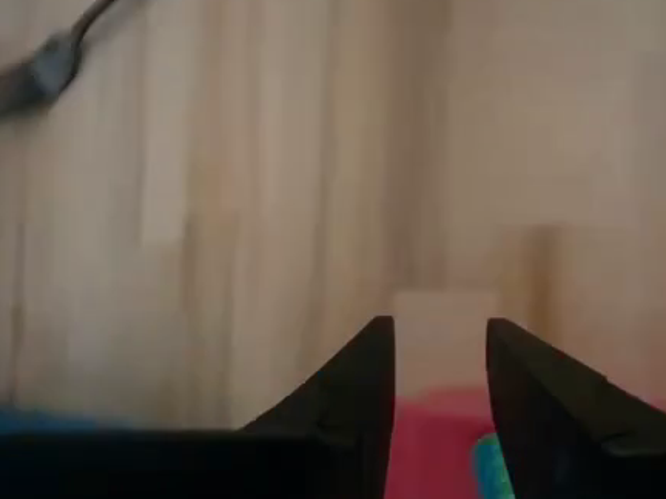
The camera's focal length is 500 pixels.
By how much should the gripper move forward to bring its tips level with the dark metal fork? Measure in metres. 0.157m
which way to nudge the arm for the dark metal fork, left or right left
